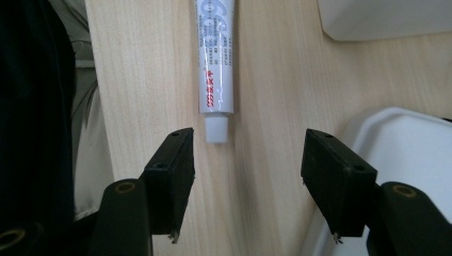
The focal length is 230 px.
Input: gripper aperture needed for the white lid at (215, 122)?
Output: 0.5 inches
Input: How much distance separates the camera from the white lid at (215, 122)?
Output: 5.6 inches
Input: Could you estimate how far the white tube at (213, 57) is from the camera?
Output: 5.5 inches
